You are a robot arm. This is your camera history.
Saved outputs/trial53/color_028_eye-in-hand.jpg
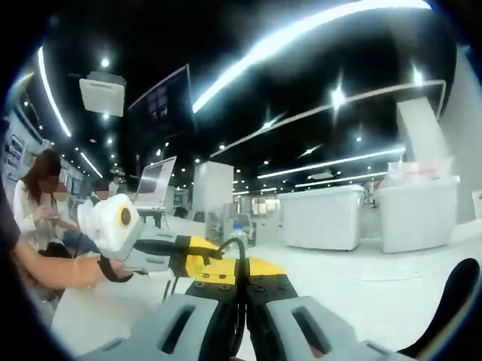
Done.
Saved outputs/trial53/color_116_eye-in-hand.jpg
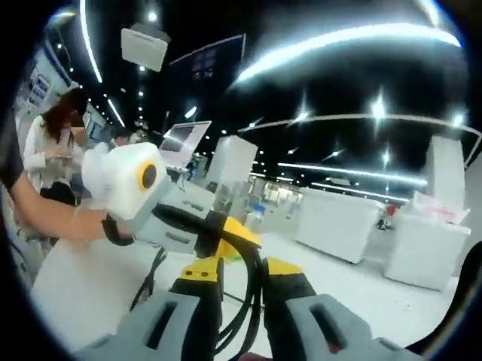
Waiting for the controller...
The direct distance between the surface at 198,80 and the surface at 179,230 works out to 80 cm.
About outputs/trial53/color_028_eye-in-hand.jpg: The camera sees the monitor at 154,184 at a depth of 70 cm.
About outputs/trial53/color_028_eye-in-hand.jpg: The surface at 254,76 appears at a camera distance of 220 cm.
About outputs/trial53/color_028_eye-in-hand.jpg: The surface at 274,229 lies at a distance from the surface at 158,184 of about 251 cm.
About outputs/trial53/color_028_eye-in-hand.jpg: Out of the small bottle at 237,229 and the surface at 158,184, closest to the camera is the small bottle at 237,229.
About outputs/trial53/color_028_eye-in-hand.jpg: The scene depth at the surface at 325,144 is 400 cm.
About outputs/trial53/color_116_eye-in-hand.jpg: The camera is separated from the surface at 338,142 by 357 cm.
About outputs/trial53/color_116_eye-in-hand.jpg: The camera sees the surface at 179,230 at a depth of 14 cm.
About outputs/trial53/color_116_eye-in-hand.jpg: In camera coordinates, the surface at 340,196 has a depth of 59 cm.
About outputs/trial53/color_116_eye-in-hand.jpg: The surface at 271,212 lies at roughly 303 cm from the camera.
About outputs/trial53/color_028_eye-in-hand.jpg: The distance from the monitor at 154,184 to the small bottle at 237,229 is 48 cm.
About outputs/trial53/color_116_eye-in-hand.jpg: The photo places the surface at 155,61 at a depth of 178 cm.
